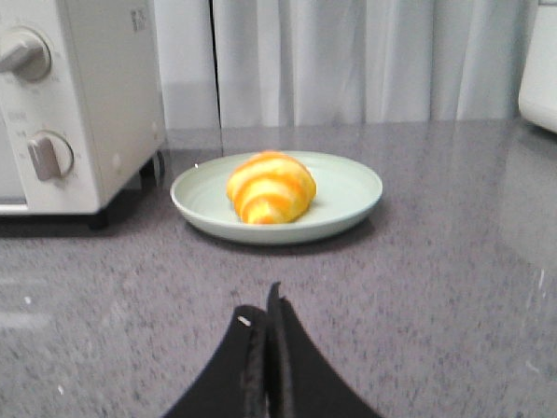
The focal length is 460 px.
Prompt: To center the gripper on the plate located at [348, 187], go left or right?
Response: right

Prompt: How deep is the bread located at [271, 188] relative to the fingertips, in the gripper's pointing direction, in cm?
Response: 27.7 centimeters

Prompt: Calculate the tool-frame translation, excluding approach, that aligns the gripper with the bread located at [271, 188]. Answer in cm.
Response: right: 0.9 centimeters / down: 4.7 centimeters

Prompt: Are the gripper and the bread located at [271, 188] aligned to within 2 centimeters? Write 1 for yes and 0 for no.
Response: 0

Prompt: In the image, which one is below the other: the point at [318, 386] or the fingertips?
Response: the point at [318, 386]

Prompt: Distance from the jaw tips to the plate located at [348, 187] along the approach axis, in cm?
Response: 35.0 centimeters

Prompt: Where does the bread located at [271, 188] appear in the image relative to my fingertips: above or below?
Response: above

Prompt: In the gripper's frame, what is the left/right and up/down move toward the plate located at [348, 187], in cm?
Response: right: 8.9 centimeters / down: 6.8 centimeters

